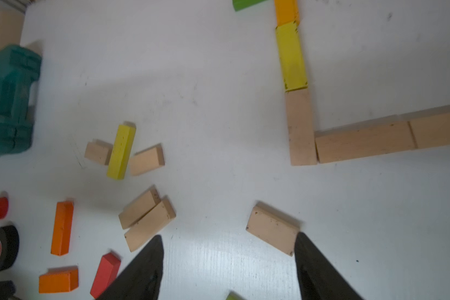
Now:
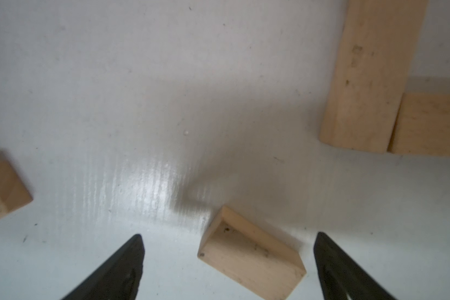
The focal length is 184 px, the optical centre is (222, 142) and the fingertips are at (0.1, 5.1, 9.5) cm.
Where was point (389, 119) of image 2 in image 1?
[312, 149]
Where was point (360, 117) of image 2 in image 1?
[300, 151]
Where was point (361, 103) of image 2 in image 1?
[298, 146]
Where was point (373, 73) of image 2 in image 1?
[299, 133]
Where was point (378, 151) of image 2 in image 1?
[314, 163]
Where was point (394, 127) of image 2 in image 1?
[316, 152]
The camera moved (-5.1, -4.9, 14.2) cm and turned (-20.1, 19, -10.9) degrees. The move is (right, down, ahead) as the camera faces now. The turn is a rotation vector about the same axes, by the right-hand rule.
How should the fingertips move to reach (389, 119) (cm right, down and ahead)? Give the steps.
Same point in image 1: (312, 149)
Lens distortion: small
Corrected for the turn = (312, 149) rotated by (20.1, -19, 10.9) degrees = (250, 96)
Disparity in x = 250 - 389 = -139 px
Pixels from centre = 250 - 222 = 28 px
Depth = (focal length * move right - pixels from centre * move ahead) / disparity = (184 * (-5.1) - 28 * 14.2) / (-139) = (-938.4 - 397.6) / (-139) = -1336 / (-139) = 9.6 cm
Right of the camera = (x - centre x) * depth / focal length = (389 - 222) * 9.6 / 184 = 8.7 cm
Down from the camera = (y - centre y) * depth / focal length = (119 - 142) * 9.6 / 184 = -1.2 cm
Offset = (right, down, depth) - fingertips = (8.7, -1.2, 9.6) - (0.1, 5.1, 9.5) = (8.6, -6.3, 0.1) cm
Between the fingers? no
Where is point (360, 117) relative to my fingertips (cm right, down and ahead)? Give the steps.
Same point in image 1: (300, 151)
Lens distortion: small
Corrected for the turn = (300, 151) rotated by (20.1, -19, 10.9) degrees = (239, 95)
Disparity in x = 239 - 360 = -121 px
Pixels from centre = 239 - 222 = 17 px
Depth = (focal length * move right - pixels from centre * move ahead) / disparity = (184 * (-5.1) - 17 * 14.2) / (-121) = (-938.4 - 241.4) / (-121) = -1179.8 / (-121) = 9.8 cm
Right of the camera = (x - centre x) * depth / focal length = (360 - 222) * 9.8 / 184 = 7.4 cm
Down from the camera = (y - centre y) * depth / focal length = (117 - 142) * 9.8 / 184 = -1.3 cm
Offset = (right, down, depth) - fingertips = (7.4, -1.3, 9.8) - (0.1, 5.1, 9.5) = (7.3, -6.4, 0.3) cm
Between the fingers? no
